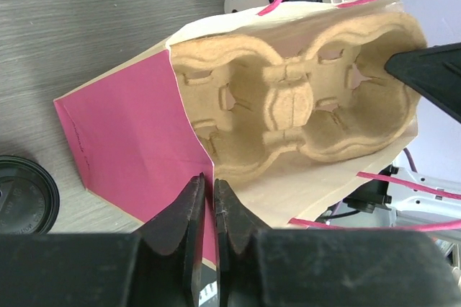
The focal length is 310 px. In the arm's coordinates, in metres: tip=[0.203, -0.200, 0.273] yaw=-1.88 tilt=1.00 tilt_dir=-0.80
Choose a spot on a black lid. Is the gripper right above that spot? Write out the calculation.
Black lid: pixel (0, 199)
Spot straight below the gripper: (169, 174)
Error right in the picture ≈ -0.077 m
Error up in the picture ≈ -0.036 m
Picture right, in the arm's axes = (cos(yaw), sin(yaw)) = (cos(-1.88), sin(-1.88)) = (-0.304, -0.953)
Picture up, in the arm's axes = (-sin(yaw), cos(yaw)) = (0.953, -0.304)
Move = error right × picture right + error up × picture up = -0.077 × (-0.304, -0.953) + (-0.036) × (0.953, -0.304) = (-0.011, 0.084) m
Goal = tip + move = (0.203, -0.200) + (-0.011, 0.084) = (0.192, -0.116) m
Distance to move = √((-0.011)² + 0.084²) = 0.085 m
Lined up (within 0.02 m)? 0.085 ≥ 0.02, so no
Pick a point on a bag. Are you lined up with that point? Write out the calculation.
Bag: pixel (142, 146)
Spot straight below the gripper: (169, 174)
Error right in the picture ≈ -0.009 m
Error up in the picture ≈ 0.016 m
Picture right, in the arm's axes = (cos(yaw), sin(yaw)) = (cos(-1.88), sin(-1.88)) = (-0.304, -0.953)
Picture up, in the arm's axes = (-sin(yaw), cos(yaw)) = (0.953, -0.304)
Move = error right × picture right + error up × picture up = -0.009 × (-0.304, -0.953) + 0.016 × (0.953, -0.304) = (0.018, 0.004) m
Goal = tip + move = (0.203, -0.200) + (0.018, 0.004) = (0.221, -0.196) m
Distance to move = √(0.018² + 0.004²) = 0.018 m
Lined up (within 0.02 m)? 0.018 < 0.02, so yes
